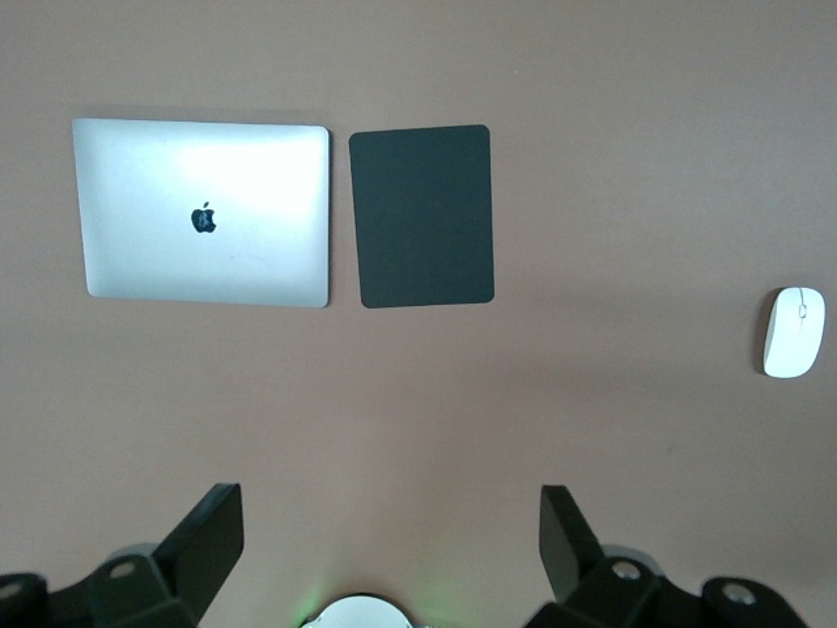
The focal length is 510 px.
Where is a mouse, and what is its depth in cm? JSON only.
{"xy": [795, 334], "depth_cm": 59.9}
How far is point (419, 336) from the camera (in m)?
0.638
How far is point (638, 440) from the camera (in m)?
0.660
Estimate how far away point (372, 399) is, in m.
0.657
